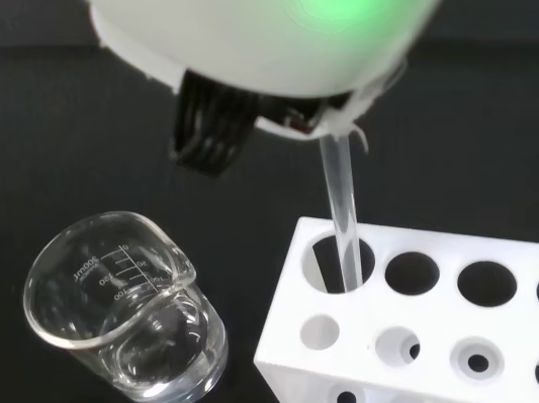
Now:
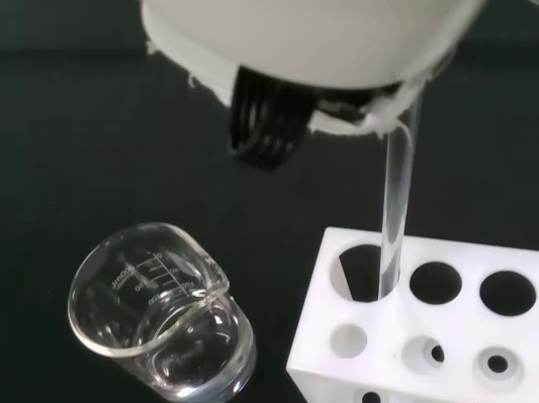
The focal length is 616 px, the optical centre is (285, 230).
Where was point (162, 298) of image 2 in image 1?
[129, 294]
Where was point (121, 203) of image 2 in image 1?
[92, 198]
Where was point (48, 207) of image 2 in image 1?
[15, 202]
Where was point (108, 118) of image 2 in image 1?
[81, 113]
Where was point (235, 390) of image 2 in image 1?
[205, 390]
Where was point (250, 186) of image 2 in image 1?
[226, 181]
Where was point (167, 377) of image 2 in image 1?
[132, 374]
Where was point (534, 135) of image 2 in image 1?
[516, 131]
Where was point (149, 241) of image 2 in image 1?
[113, 232]
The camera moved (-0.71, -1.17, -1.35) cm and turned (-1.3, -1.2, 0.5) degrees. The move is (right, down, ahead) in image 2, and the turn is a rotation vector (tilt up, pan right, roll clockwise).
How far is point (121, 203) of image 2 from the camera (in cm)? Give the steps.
Match in image 1: (92, 198)
Lens distortion: small
With the camera's turn undone = (92, 198) rotated by (1.3, 1.2, -0.5) degrees = (105, 186)
Disparity in y = 186 - 203 = -17 px
Pixels from centre = 186 - 230 = -44 px
Depth = (focal length * move down - pixels from centre * move ahead) / disparity = (616 * (-1.17) - (-44) * (-1.35)) / (-17) = (-720.72 - 59.4) / (-17) = -780.12 / (-17) = 45.9 cm
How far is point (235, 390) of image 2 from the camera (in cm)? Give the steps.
Match in image 1: (205, 390)
Lens distortion: small
With the camera's turn undone = (205, 390) rotated by (1.3, 1.2, -0.5) degrees = (220, 375)
Disparity in x = 220 - 235 = -15 px
Pixels from centre = 220 - 285 = -65 px
Depth = (focal length * move right - pixels from centre * move ahead) / disparity = (616 * (-0.71) - (-65) * (-1.35)) / (-15) = (-437.36 - 87.75) / (-15) = -525.11 / (-15) = 35.0 cm
